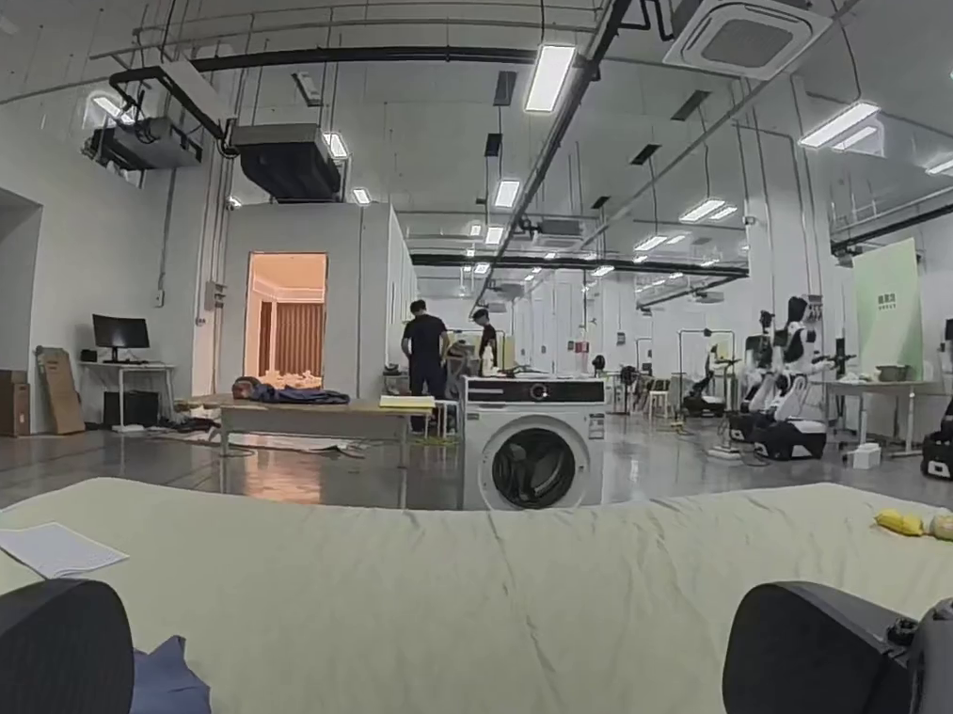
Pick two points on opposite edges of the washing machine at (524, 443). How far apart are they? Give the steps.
Physical size ~ 59.6 cm
Endpoints: (462, 443), (602, 444)
Apparent size = sqrt((602 - 462)**2 + (444 - 443)**2) = 140 px
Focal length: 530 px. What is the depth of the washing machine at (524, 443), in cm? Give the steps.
Distance from the camera = focal length * physical size / apparent size = 530 * 59.6 / 140 = 225.6 cm
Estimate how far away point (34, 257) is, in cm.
444.5
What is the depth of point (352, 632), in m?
0.58
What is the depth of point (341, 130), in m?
9.09
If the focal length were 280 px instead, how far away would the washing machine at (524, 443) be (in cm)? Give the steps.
Distance from the camera = focal length * physical size / apparent size = 280 * 59.6 / 140 = 119.2 cm
